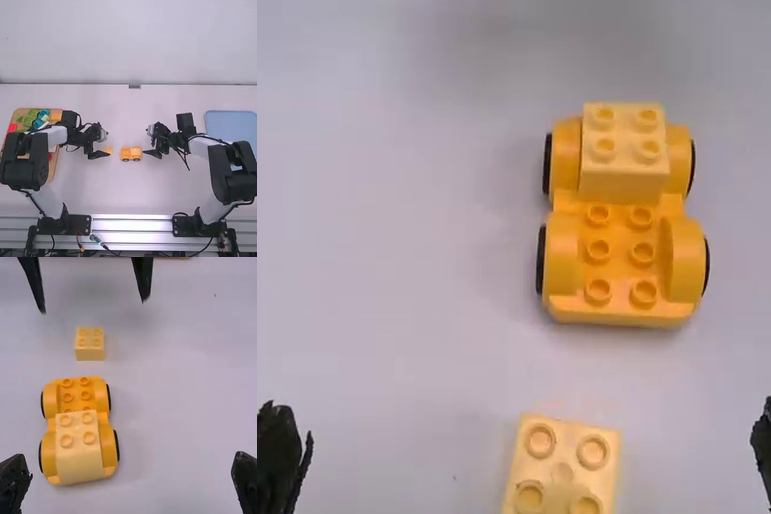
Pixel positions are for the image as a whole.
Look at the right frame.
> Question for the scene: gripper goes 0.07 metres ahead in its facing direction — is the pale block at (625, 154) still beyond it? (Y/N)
Y.
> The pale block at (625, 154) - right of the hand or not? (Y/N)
Y.
